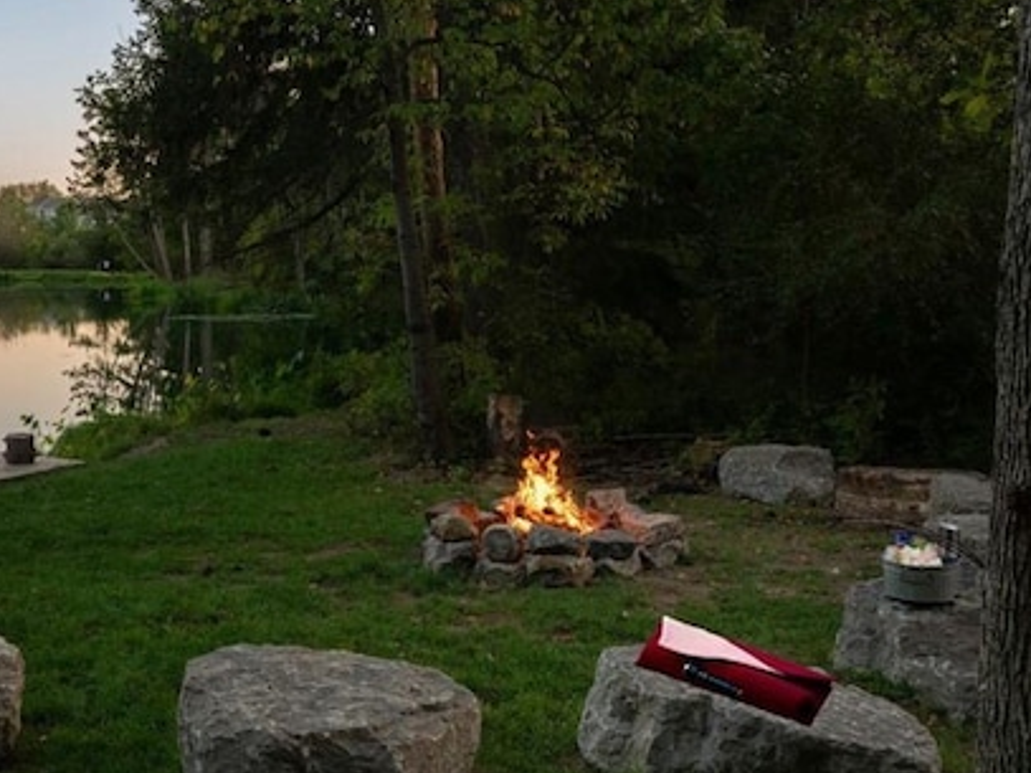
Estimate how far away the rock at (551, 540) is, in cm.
687.1
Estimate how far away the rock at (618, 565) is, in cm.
690.2
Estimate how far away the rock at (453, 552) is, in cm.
698.4
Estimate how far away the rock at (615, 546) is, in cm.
693.6
